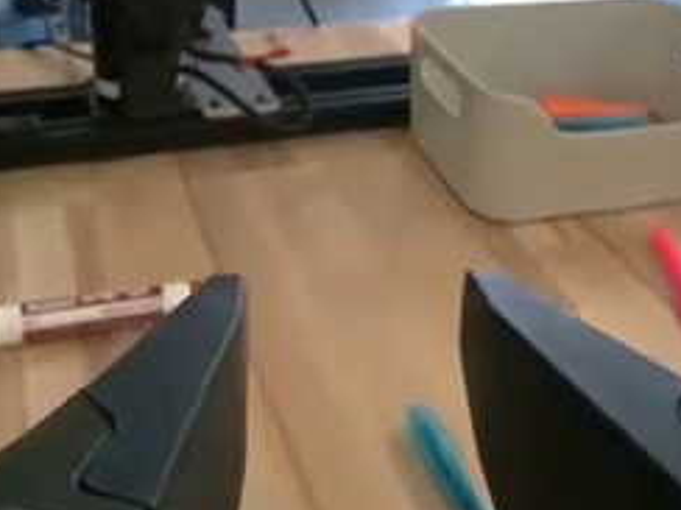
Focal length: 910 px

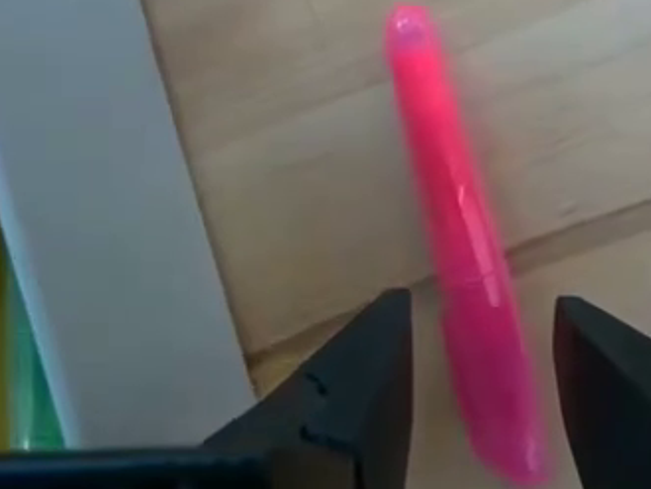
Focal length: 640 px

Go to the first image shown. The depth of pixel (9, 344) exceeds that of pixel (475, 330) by 30.4 cm.
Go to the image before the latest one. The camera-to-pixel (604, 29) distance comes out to 61.5 cm.
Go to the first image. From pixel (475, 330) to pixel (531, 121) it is 39.0 cm.
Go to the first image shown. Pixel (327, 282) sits 46.5 cm from the camera.
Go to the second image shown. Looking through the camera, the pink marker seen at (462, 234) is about 10.9 cm away.
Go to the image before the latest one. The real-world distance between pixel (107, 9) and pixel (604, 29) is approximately 33.1 cm.
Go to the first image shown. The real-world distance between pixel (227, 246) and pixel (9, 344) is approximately 12.6 cm.
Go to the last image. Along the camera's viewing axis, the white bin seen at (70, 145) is 9.9 cm out.
